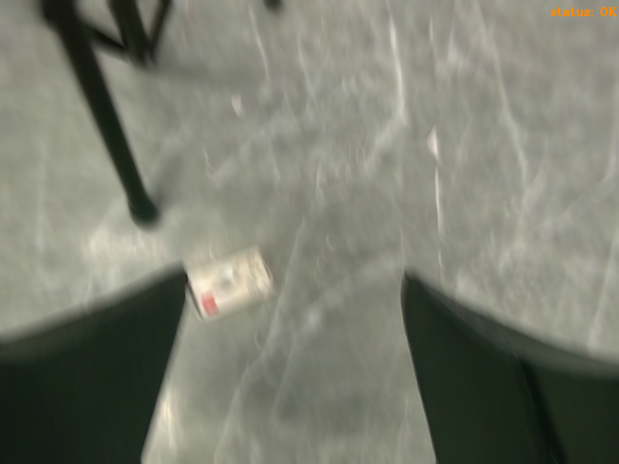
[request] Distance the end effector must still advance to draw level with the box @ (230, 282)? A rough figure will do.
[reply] 64 millimeters
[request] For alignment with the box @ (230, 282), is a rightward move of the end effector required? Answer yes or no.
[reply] no
